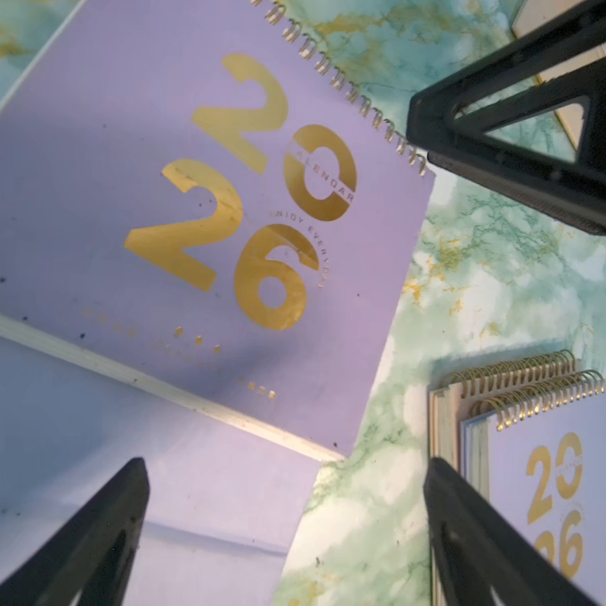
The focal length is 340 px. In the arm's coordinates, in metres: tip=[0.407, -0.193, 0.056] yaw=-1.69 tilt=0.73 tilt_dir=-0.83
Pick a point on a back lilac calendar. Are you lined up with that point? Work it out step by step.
Back lilac calendar: pixel (170, 223)
Where the gripper would land, going straight down: (227, 432)
Error right in the picture ≈ -0.024 m
Error up in the picture ≈ 0.070 m
Picture right, in the arm's axes = (cos(yaw), sin(yaw)) = (cos(-1.69), sin(-1.69)) = (-0.119, -0.993)
Picture up, in the arm's axes = (-sin(yaw), cos(yaw)) = (0.993, -0.119)
Move = error right × picture right + error up × picture up = -0.024 × (-0.119, -0.993) + 0.070 × (0.993, -0.119) = (0.072, 0.016) m
Target = tip + move = (0.407, -0.193) + (0.072, 0.016) = (0.479, -0.177) m
Length of the move = √(0.072² + 0.016²) = 0.074 m
Lined up (within 0.02 m)? 0.074 ≥ 0.02, so no
